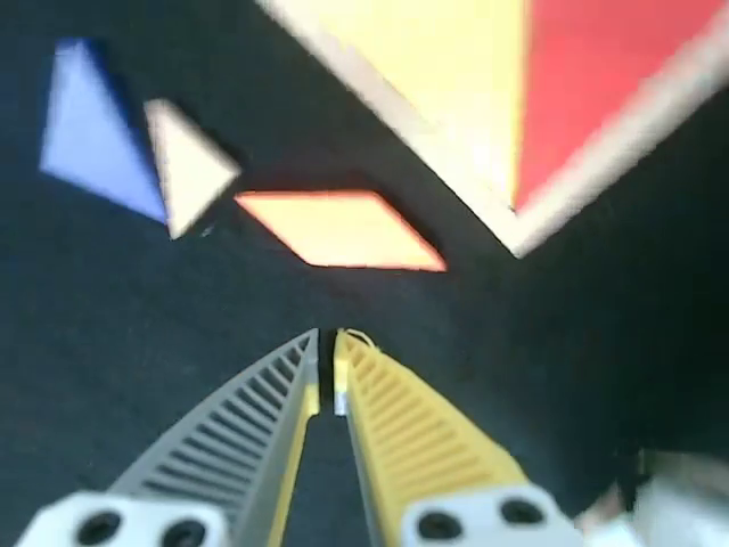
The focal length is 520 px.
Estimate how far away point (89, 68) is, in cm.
17.3
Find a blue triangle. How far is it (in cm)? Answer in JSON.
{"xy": [97, 131], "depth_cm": 17.8}
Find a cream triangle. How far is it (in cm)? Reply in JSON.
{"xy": [188, 165], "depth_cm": 18.3}
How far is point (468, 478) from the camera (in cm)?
8.3
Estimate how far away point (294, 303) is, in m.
0.202
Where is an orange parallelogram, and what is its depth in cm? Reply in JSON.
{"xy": [343, 227], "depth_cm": 18.9}
